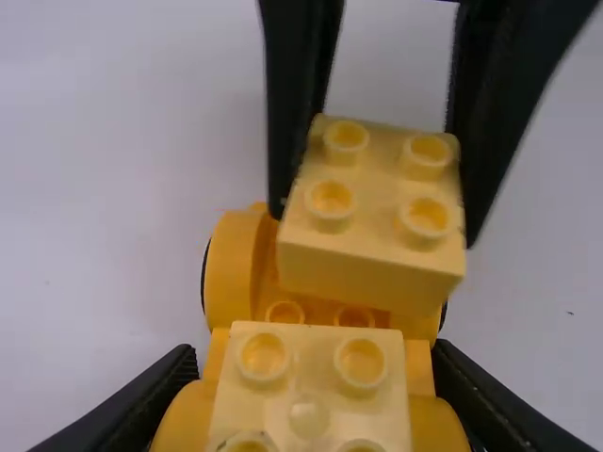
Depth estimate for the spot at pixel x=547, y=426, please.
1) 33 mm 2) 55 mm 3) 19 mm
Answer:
2
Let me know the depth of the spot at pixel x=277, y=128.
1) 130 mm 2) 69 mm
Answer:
2
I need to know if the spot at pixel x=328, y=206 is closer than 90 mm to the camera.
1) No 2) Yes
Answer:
2
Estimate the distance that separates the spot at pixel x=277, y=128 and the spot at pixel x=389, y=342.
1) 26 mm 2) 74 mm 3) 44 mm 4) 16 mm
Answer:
3
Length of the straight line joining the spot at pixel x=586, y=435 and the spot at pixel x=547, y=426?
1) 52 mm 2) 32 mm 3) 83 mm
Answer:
1
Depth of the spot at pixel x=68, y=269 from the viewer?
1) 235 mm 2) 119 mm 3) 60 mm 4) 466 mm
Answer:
2
